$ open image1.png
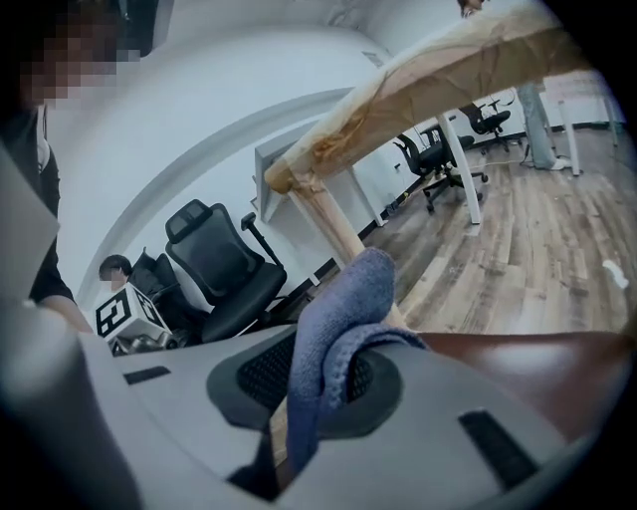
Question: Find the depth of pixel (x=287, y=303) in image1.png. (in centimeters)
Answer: 127.2 cm

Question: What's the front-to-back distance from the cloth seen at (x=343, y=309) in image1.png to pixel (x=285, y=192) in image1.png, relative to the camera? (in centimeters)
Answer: 4.6 cm

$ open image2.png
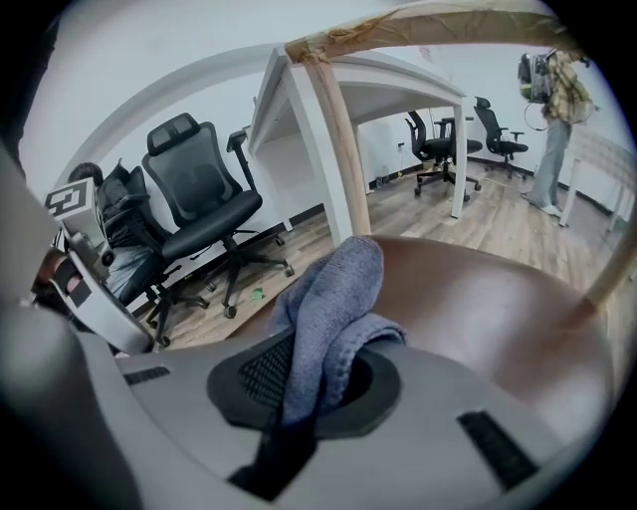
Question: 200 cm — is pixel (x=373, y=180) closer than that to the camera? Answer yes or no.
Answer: yes

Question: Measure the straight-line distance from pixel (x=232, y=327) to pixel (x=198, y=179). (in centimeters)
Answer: 88.5 cm

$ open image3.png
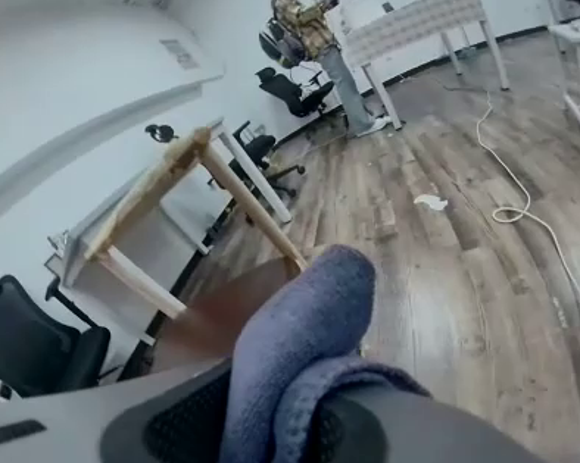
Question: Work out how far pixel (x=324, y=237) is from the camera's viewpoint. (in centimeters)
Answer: 111.3 cm

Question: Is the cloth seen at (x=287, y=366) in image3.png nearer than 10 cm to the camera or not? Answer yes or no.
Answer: yes

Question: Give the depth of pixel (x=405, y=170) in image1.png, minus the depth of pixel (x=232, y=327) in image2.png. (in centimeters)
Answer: 91.5 cm

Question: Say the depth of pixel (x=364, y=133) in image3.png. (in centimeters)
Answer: 183.0 cm

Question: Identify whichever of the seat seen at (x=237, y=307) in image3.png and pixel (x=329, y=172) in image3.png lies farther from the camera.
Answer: pixel (x=329, y=172) in image3.png

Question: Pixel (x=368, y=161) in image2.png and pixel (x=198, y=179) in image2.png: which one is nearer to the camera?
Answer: pixel (x=198, y=179) in image2.png

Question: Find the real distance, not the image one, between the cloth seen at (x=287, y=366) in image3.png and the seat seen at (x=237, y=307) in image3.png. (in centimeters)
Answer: 32.3 cm

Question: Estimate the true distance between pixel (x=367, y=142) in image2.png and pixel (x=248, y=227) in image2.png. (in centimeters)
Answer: 141.1 cm

